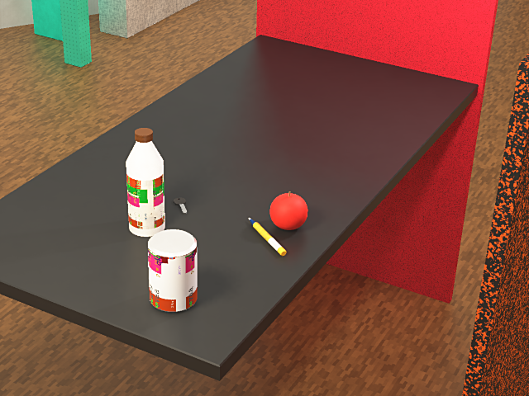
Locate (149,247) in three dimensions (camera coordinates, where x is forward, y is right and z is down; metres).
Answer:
(1.494, -0.173, 0.075)

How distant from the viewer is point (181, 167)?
6.335 feet

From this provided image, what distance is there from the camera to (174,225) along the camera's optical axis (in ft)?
5.74

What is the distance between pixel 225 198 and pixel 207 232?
121 mm

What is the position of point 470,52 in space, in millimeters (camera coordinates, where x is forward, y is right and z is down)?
(2295, 476, -337)

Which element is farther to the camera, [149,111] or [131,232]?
[149,111]

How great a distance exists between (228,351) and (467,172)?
3.807 feet

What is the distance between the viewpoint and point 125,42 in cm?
415.4

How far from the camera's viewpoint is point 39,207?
1.79 m

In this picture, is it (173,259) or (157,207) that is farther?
(157,207)

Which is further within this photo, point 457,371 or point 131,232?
point 457,371

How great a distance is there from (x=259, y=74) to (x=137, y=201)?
0.74 m

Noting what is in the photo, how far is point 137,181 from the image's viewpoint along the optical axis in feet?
5.45

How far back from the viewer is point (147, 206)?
1685mm

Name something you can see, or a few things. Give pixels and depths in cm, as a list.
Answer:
- can (173, 271): 148.8 cm
- marker (268, 238): 170.5 cm

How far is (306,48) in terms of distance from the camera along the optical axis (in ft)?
8.14

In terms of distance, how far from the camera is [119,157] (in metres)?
1.96

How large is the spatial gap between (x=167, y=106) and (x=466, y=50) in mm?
705
